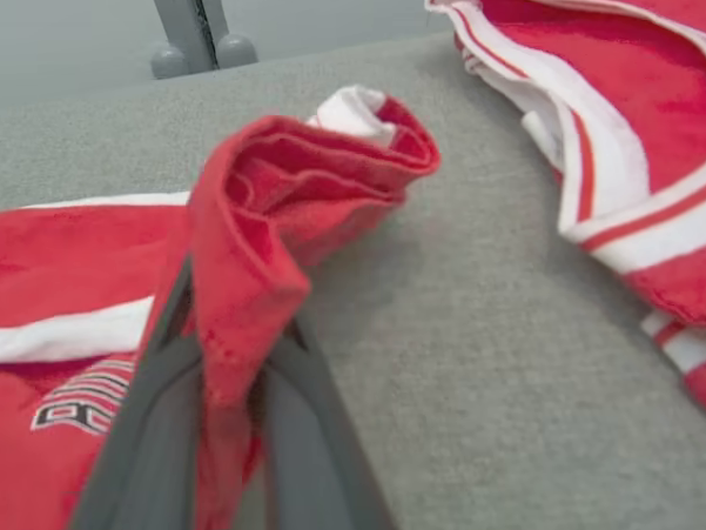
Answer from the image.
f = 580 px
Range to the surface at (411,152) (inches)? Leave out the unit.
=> 5.9
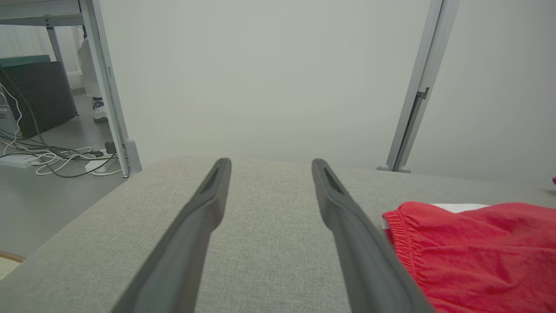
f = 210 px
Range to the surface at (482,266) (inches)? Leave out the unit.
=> 7.3
